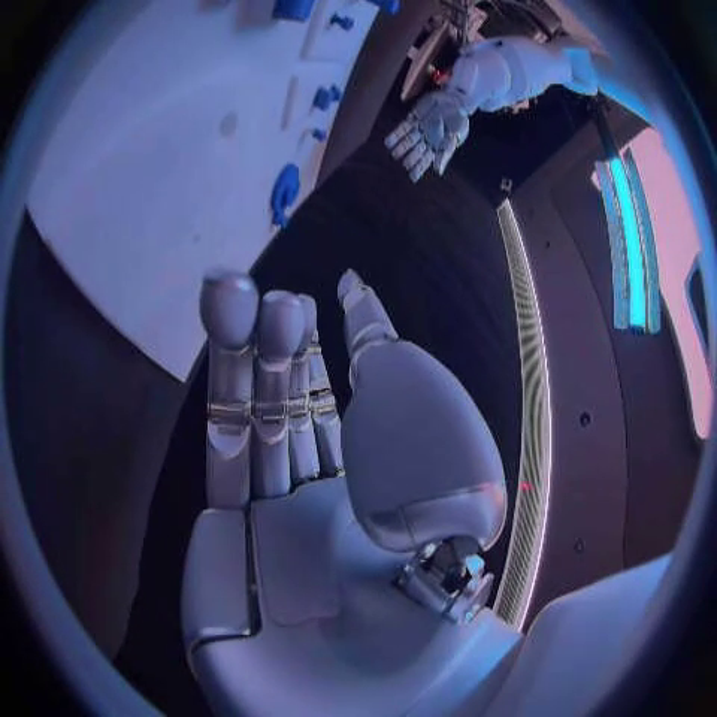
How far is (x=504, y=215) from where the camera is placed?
1865mm

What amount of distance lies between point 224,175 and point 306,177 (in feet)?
0.754

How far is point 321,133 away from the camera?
0.206 m

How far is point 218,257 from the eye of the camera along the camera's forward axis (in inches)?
6.93

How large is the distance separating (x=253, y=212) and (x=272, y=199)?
43mm

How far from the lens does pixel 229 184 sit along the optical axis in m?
0.131

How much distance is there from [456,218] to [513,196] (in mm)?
1410

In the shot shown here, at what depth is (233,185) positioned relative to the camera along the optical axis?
138 millimetres

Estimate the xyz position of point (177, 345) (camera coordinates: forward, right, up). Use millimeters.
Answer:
(161, -184, 9)

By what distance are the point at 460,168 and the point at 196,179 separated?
8.998 feet

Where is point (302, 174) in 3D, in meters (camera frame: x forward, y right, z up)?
(0.276, -0.085, 0.244)

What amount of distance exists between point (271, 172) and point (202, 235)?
110 millimetres

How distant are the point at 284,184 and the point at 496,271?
6.382 feet

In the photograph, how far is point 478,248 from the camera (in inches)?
55.39

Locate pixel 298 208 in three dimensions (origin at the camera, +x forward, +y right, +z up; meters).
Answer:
(0.349, -0.111, 0.236)

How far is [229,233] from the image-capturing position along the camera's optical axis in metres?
0.173

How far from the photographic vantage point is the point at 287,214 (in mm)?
311

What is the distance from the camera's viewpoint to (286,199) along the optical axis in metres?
0.240
